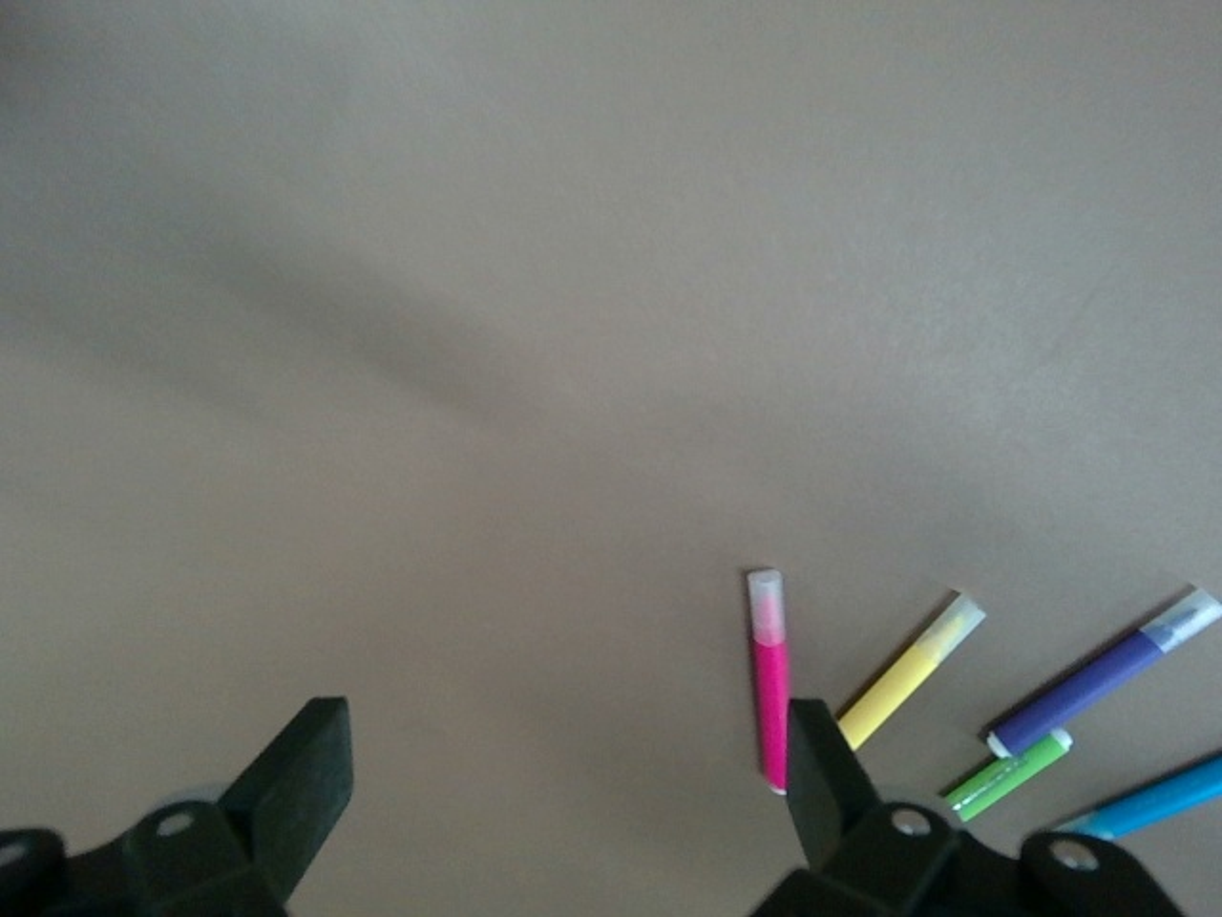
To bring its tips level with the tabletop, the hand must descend 19.2 centimeters.
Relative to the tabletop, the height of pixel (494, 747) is 0.0 centimeters.
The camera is 32.5 centimeters above the tabletop.
